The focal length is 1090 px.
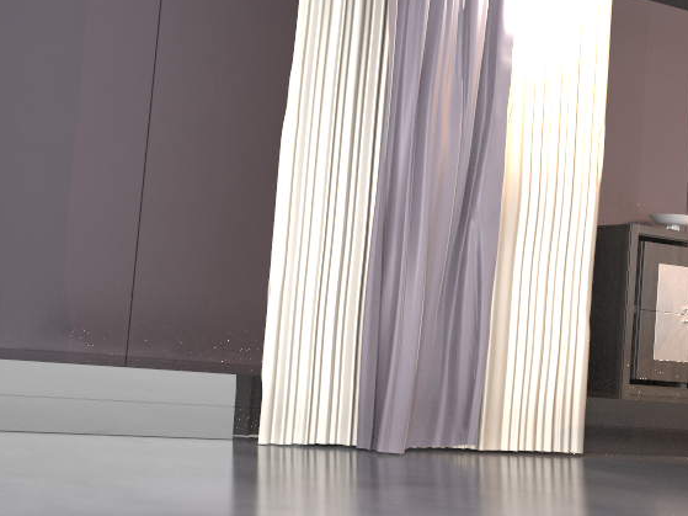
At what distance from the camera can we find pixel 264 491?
11.7 ft

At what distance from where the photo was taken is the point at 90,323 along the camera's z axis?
5708mm

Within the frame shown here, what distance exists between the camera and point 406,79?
203 inches

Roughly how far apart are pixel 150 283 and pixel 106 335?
1.22 ft

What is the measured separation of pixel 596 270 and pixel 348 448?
9.36 feet

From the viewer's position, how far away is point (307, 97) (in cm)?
507

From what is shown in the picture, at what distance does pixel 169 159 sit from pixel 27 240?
90 cm

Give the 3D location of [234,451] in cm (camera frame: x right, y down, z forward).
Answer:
(-46, 81, 459)

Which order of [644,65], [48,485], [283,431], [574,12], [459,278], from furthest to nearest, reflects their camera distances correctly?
[644,65] > [574,12] > [459,278] > [283,431] > [48,485]

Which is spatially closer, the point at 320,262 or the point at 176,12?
the point at 320,262

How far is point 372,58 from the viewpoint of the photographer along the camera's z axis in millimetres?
5251

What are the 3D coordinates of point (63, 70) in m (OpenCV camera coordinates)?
(-1.48, -0.99, 5.65)

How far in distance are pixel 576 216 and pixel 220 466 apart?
263 centimetres

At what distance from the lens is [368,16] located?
5.24 meters

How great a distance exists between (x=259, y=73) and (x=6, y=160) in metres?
1.55

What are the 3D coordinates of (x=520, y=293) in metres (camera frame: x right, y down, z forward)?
(0.89, 0.18, 5.66)

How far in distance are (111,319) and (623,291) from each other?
3284mm

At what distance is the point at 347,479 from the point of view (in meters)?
4.07

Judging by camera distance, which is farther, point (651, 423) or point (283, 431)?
point (651, 423)

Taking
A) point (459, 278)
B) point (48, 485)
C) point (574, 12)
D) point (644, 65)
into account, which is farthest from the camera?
point (644, 65)

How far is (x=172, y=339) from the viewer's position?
234 inches

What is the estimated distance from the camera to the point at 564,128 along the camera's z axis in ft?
19.1
